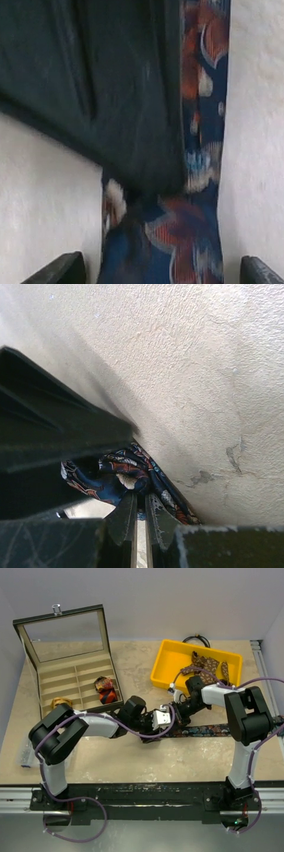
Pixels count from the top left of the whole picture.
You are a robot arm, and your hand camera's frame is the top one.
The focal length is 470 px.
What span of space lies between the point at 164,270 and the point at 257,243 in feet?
0.142

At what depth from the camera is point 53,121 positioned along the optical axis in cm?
12.0

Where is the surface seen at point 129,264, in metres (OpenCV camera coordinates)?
(-0.003, 0.033, 0.124)

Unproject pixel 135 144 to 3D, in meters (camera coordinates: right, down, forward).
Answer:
(-0.002, 0.001, 0.126)

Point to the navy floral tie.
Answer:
(163, 274)

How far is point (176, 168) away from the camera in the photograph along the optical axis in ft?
0.430

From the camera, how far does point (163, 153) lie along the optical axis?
128 mm

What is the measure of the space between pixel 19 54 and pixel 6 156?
6.4cm

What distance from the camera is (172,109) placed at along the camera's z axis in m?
0.121

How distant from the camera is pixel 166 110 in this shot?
0.398 feet

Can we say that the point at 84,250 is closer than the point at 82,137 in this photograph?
No

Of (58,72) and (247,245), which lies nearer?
(58,72)

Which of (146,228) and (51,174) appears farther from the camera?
(51,174)

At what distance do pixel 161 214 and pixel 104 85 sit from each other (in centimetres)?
3.9

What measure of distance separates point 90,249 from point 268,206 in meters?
0.061

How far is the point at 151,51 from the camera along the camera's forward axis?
0.112 m

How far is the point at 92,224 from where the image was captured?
0.518ft

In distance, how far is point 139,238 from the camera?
0.417ft
